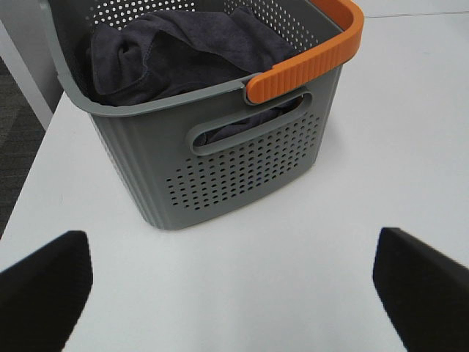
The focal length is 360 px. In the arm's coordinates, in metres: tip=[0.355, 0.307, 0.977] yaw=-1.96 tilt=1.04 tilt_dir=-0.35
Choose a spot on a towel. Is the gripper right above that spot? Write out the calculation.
Towel: pixel (182, 52)
Spot straight below the gripper: below the picture
Error right in the picture ≈ -0.066 m
Error up in the picture ≈ 0.318 m
Picture right, in the arm's axes = (cos(yaw), sin(yaw)) = (cos(-1.96), sin(-1.96)) = (-0.379, -0.925)
Picture up, in the arm's axes = (-sin(yaw), cos(yaw)) = (0.925, -0.379)
Move = error right · picture right + error up · picture up = -0.066 · (-0.379, -0.925) + 0.318 · (0.925, -0.379) = (0.319, -0.059) m
New position = tip + move = (0.355, 0.307) + (0.319, -0.059) = (0.674, 0.248) m
Length of the move = √(0.319² + (-0.059)²) = 0.324 m
Lined up (within 0.02 m)? 0.324 ≥ 0.02, so no
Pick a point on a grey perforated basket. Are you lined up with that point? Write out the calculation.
Grey perforated basket: pixel (242, 169)
Spot straight below the gripper: below the picture
Error right in the picture ≈ 0.001 m
Error up in the picture ≈ 0.167 m
Picture right, in the arm's axes = (cos(yaw), sin(yaw)) = (cos(-1.96), sin(-1.96)) = (-0.379, -0.925)
Picture up, in the arm's axes = (-sin(yaw), cos(yaw)) = (0.925, -0.379)
Move = error right · picture right + error up · picture up = 0.001 · (-0.379, -0.925) + 0.167 · (0.925, -0.379) = (0.154, -0.064) m
New position = tip + move = (0.355, 0.307) + (0.154, -0.064) = (0.509, 0.243) m
Length of the move = √(0.154² + (-0.064)²) = 0.167 m
Lined up (within 0.02 m)? 0.167 ≥ 0.02, so no
